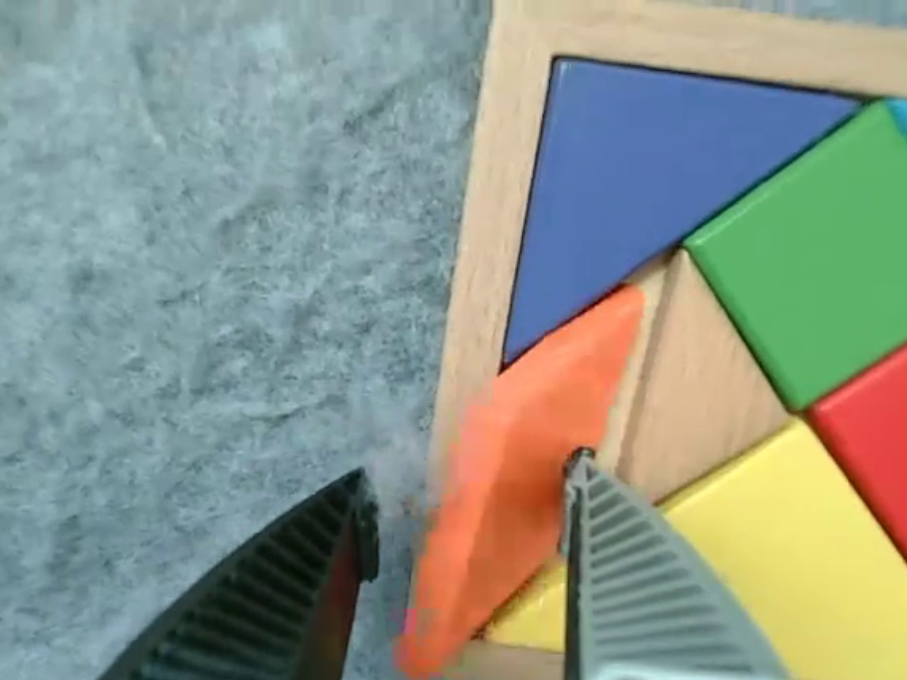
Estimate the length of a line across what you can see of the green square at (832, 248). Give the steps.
Physical size ≈ 3.4 cm
Edge pixels: (782, 171), (897, 346)
Size in the image = √((897 - 782)² + (346 - 171)²) = 209 px
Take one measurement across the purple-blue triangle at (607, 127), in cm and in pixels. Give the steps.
Physical size ≈ 3.4 cm
Edge pixels: (557, 59), (685, 234)
Size in the image = √((685 - 557)² + (234 - 59)²) = 217 px
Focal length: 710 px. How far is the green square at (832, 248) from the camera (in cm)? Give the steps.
Distance = focal length × physical size / size in the image = 710 × 3.4 / 209 = 11.6 cm
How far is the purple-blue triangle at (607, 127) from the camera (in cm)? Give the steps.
Distance = focal length × physical size / size in the image = 710 × 3.4 / 217 = 11.1 cm
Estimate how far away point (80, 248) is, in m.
0.128
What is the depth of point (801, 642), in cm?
12.9
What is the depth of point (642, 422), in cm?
12.7
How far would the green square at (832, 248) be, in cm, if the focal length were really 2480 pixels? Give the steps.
Distance = focal length × physical size / size in the image = 2480 × 3.4 / 209 = 40.3 cm
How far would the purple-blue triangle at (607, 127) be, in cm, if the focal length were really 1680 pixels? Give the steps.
Distance = focal length × physical size / size in the image = 1680 × 3.4 / 217 = 26.3 cm
